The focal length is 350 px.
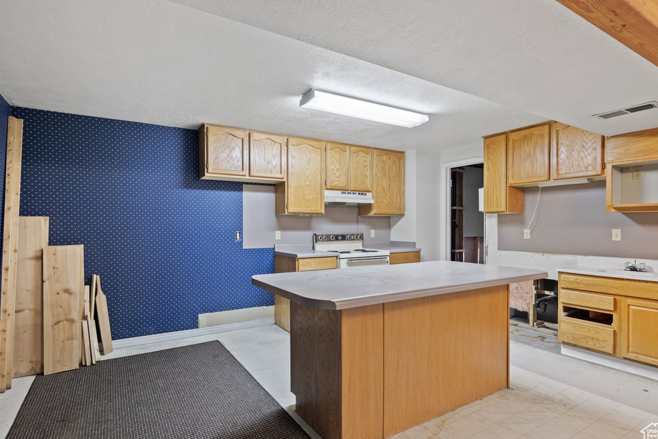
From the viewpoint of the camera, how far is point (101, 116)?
11.3ft

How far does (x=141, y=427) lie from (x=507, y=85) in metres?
3.01

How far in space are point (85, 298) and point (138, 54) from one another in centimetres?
221

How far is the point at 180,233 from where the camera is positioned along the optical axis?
3.88 m

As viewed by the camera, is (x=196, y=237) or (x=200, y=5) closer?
(x=200, y=5)

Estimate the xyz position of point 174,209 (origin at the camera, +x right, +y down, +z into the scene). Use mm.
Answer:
(-1717, -114, 3858)

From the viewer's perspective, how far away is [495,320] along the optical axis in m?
2.53

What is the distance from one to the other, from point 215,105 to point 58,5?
146cm

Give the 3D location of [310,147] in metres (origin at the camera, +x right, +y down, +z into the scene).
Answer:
(-0.23, -0.90, 4.39)

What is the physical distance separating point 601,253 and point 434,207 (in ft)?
7.02

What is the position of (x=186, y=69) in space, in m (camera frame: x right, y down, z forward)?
(-1.00, -1.05, 2.44)

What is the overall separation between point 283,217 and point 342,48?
3024mm

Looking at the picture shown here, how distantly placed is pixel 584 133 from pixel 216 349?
4143mm

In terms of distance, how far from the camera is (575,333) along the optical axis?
3.17m

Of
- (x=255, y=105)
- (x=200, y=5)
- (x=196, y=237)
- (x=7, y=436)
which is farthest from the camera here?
(x=196, y=237)

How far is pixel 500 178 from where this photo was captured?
4.08 metres

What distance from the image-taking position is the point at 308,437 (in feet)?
6.47

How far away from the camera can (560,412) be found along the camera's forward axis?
7.29ft

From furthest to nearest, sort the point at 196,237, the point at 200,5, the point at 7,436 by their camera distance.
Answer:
the point at 196,237
the point at 7,436
the point at 200,5

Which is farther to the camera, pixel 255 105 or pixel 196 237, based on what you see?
pixel 196 237

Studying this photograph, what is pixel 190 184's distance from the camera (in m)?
3.96

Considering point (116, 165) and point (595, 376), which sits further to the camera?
point (116, 165)

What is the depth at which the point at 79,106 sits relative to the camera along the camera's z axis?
3133 mm
